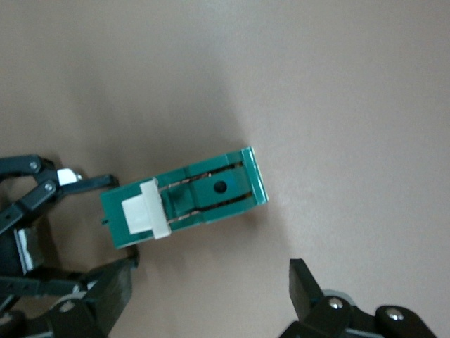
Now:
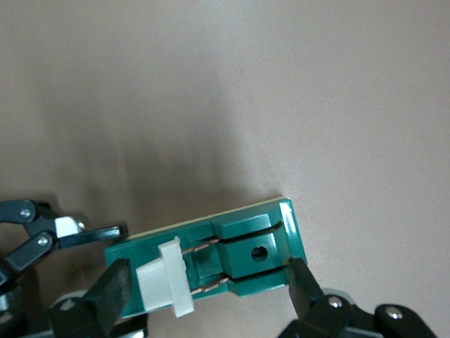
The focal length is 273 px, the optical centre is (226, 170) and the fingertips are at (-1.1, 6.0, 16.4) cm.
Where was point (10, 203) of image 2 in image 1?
[21, 157]
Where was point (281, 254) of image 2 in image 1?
[238, 186]
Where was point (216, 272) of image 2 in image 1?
[189, 207]
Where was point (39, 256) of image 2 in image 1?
[46, 198]
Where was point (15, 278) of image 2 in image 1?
[31, 220]
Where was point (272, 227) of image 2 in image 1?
[231, 166]
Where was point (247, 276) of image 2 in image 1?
[211, 206]
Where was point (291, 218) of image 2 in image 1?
[251, 161]
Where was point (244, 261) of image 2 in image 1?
[208, 193]
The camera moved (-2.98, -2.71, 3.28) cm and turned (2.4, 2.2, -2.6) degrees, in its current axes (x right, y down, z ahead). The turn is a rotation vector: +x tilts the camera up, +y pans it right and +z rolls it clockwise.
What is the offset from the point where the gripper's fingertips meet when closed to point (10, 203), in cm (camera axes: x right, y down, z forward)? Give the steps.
Match in image 1: (21, 157)
Lens distortion: small
Corrected for the turn = (21, 157) rotated by (-2.4, -2.2, 2.6) degrees = (5, 158)
Shift in y = 158 - 203 = -45 px
Pixels from centre = 158 - 170 = -12 px
Depth = (focal length * move down - pixels from centre * move ahead) / shift = (273 * (-2.71) - (-12) * 3.28) / (-45) = (-739.83 - (-39.36)) / (-45) = -700.47 / (-45) = 15.6 cm
Right of the camera ~ -12.5 cm
Down from the camera ~ 1.9 cm
From the fingertips = (right, down, depth) - fingertips = (-12.5, 1.9, 15.6) - (-1.1, 6.0, 16.4) = (-11.4, -4.1, -0.8) cm
Would closing now pinch that exact spot? no
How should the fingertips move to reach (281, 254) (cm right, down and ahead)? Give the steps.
Match in image 1: (238, 186)
Lens distortion: small
Corrected for the turn = (238, 186) rotated by (-2.4, -2.2, 2.6) degrees = (227, 198)
Shift in y = 198 - 254 = -56 px
Pixels from centre = 198 - 170 = 28 px
Depth = (focal length * move down - pixels from centre * move ahead) / shift = (273 * (-2.71) - 28 * 3.28) / (-56) = (-739.83 - 91.84) / (-56) = -831.67 / (-56) = 14.9 cm
Right of the camera = (x - centre x) * depth / focal length = (281 - 226) * 14.9 / 273 = 3.0 cm
Down from the camera = (y - centre y) * depth / focal length = (254 - 170) * 14.9 / 273 = 4.6 cm
From the fingertips = (right, down, depth) - fingertips = (3.0, 4.6, 14.9) - (-1.1, 6.0, 16.4) = (4.1, -1.4, -1.5) cm
Would closing now pinch that exact spot? maybe
